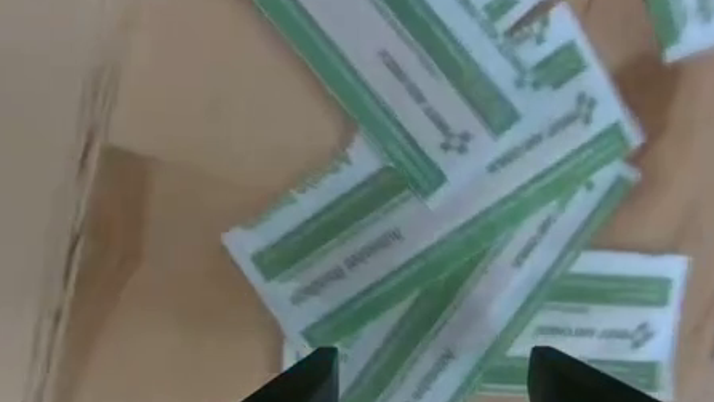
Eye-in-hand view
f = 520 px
Question: From the camera's view, to reach the green-striped strip at column 312, row 39, which way must the green-and-white packet at column 705, row 18 travel horizontally?
Answer: Left

Question: Camera directions only: what left/right, up/down and forward/back move takes the green-and-white packet at column 705, row 18 to the green-and-white strip at column 604, row 317?
Answer: 1.9 centimeters to the left, 6.6 centimeters down, 0.9 centimeters forward

Question: Can you tell me whether moving the gripper 2 centimeters forward would bring its fingertips beyond the green-striped strip at column 312, row 39? Return a boolean.
Answer: False

